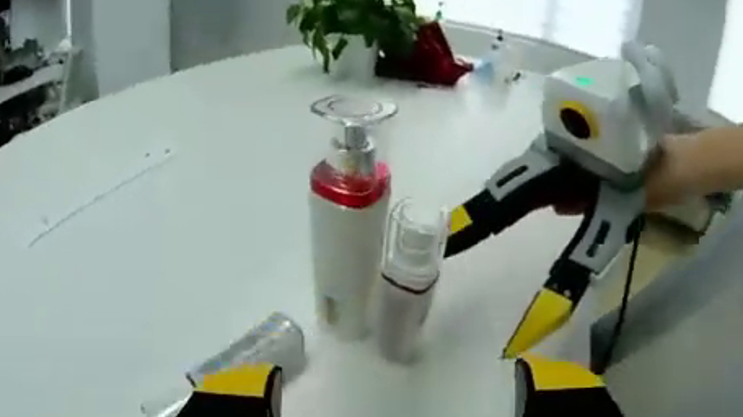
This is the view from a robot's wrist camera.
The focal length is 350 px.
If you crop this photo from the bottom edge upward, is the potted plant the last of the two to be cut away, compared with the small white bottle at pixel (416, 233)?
Yes
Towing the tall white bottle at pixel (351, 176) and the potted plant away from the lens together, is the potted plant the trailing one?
No
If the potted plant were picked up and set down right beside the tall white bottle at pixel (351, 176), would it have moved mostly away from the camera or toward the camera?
Toward the camera
